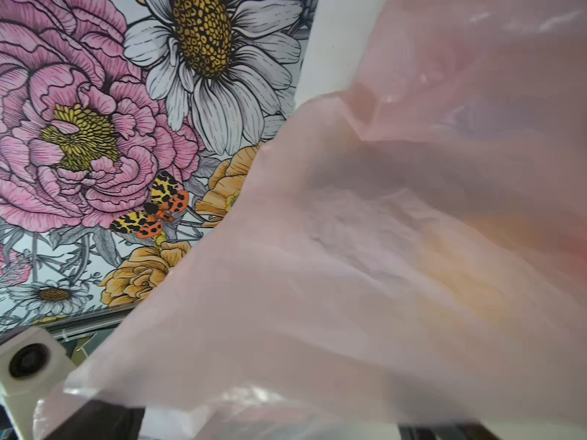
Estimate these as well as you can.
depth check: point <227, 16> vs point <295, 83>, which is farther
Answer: point <295, 83>
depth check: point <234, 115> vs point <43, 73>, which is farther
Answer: point <234, 115>
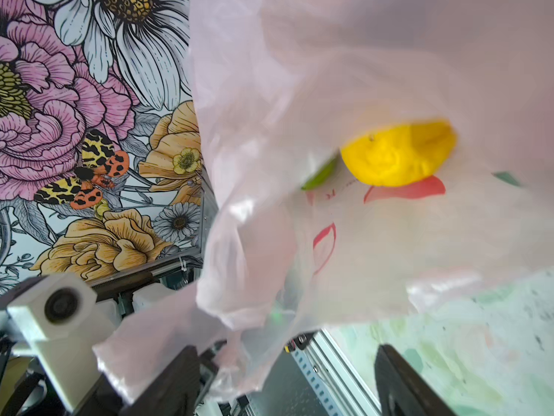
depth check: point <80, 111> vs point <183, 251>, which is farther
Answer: point <183, 251>
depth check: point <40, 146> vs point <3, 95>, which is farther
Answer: point <40, 146>
